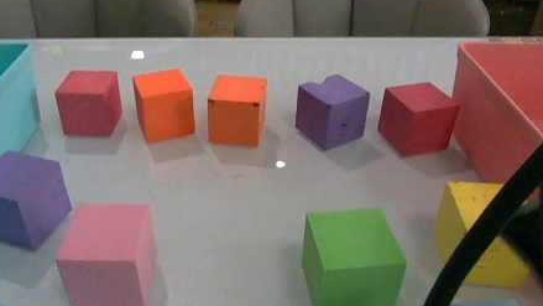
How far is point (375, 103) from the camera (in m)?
0.56
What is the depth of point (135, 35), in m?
1.03
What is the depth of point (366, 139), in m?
0.58
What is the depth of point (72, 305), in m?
0.38
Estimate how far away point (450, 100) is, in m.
0.56
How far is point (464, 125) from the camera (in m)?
0.53
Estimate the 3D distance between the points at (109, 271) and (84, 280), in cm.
2.2
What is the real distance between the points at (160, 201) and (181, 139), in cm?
11.6
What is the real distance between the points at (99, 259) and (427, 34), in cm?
81.5
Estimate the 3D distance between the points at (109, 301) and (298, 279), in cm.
16.0
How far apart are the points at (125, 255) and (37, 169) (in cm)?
14.0
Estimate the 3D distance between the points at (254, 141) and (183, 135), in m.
0.09
